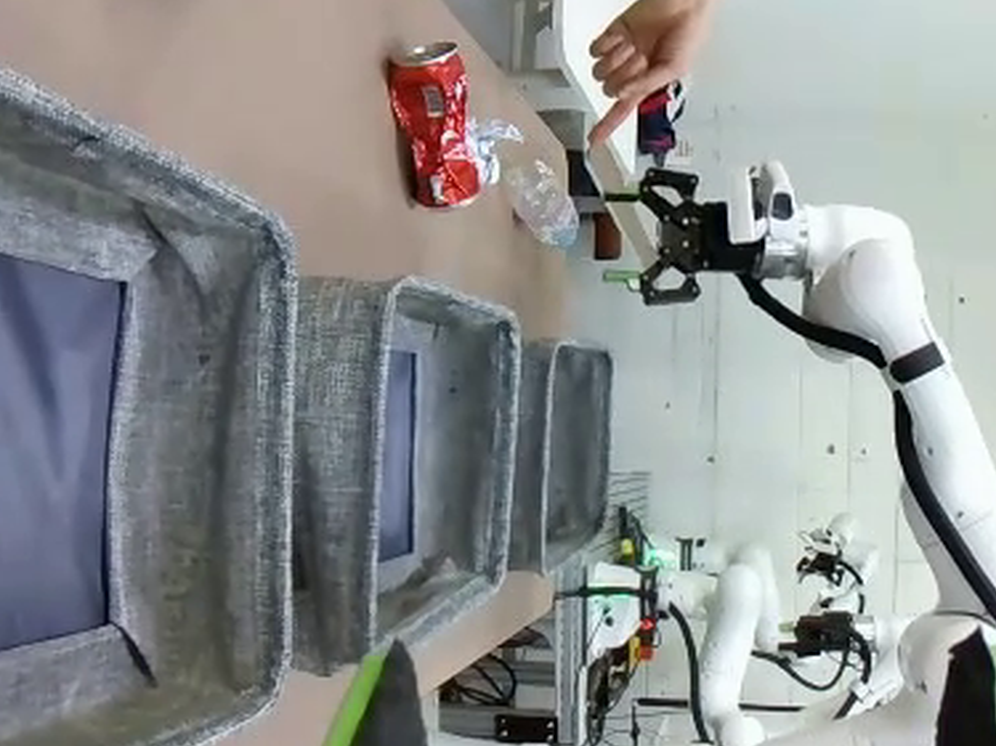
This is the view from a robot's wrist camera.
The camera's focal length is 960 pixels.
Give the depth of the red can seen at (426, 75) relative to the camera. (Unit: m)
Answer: Around 0.671 meters
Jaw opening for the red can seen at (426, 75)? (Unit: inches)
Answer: Around 1.9 inches
